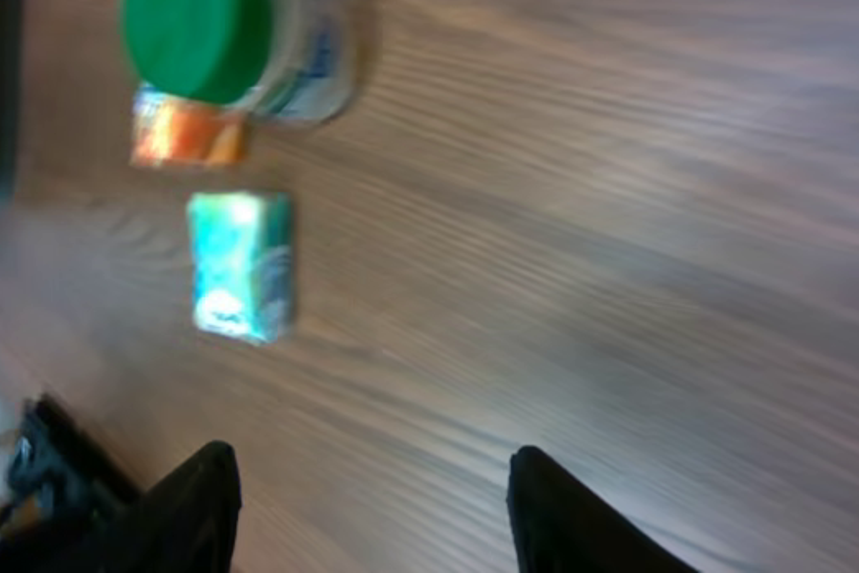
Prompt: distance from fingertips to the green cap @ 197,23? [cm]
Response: 16.4 centimeters

